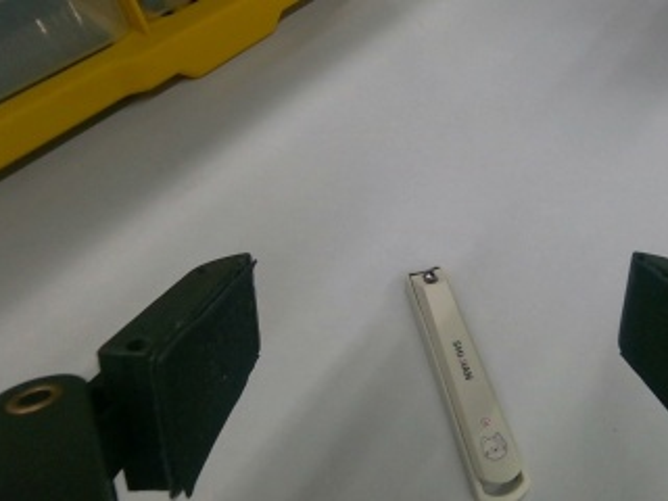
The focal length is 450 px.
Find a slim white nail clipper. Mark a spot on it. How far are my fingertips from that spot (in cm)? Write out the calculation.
Where the fingertips would meet: pixel (434, 276), depth ≈ 11.2 cm
Slim white nail clipper: pixel (470, 393), depth ≈ 12.6 cm
Forward = object depth − fingertip depth = 12.6 − 11.2 = 1.4 cm
Right of the fingertips ≈ 1.1 cm
Down from the fingertips ≈ 3.3 cm
Total distance = √(forward² + right² + down²) = √(1.4² + 1.1² + 3.3²) = 3.7 cm
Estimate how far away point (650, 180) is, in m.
0.18
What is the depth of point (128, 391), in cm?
6.2
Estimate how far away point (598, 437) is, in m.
0.13
